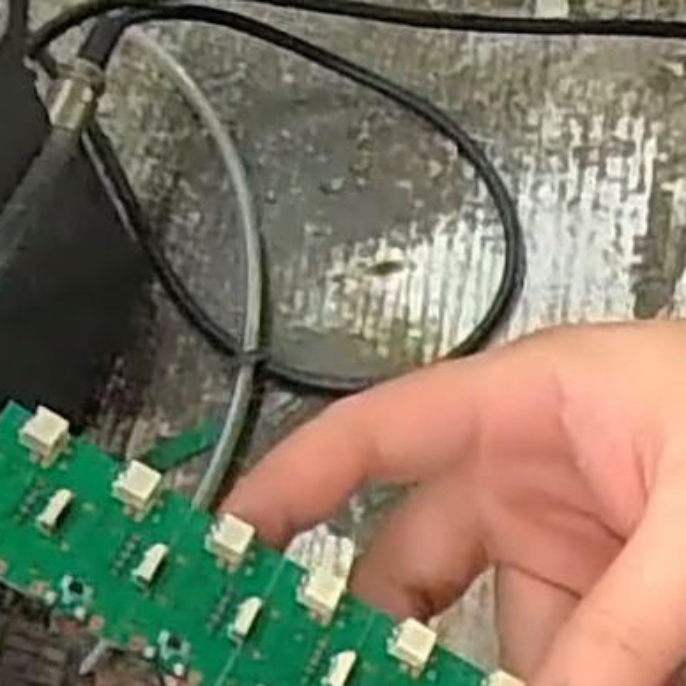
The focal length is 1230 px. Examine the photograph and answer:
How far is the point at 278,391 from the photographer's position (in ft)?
1.112

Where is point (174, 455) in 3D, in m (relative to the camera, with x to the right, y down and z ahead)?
(-0.045, 0.030, 0.333)

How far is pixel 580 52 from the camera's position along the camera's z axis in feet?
1.241

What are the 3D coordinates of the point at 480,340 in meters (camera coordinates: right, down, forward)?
(0.038, -0.001, 0.336)

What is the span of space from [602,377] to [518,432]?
20 millimetres

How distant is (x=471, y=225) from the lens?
35.7 centimetres

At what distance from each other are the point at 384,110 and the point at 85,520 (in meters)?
0.195

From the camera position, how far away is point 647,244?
346mm

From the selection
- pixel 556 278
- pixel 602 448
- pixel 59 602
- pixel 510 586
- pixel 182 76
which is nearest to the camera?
pixel 59 602

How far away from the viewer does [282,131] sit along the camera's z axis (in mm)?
382

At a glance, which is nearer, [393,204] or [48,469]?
[48,469]

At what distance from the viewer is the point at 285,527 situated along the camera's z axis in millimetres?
240

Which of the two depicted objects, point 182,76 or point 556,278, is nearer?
point 556,278

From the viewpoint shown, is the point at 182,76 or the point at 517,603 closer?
the point at 517,603

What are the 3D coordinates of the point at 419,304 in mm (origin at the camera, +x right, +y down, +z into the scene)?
(22, -11, 347)

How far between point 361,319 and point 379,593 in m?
0.108

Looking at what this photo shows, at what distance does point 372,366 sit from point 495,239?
5.3 centimetres

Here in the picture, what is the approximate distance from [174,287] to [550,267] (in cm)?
10.8

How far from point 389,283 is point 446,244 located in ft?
0.067

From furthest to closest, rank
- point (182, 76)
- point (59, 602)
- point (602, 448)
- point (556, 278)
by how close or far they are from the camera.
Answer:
point (182, 76), point (556, 278), point (602, 448), point (59, 602)

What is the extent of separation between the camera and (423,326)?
1.126 feet

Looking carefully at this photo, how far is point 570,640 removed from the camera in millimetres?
225

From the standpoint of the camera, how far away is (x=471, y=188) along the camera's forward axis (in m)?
0.363
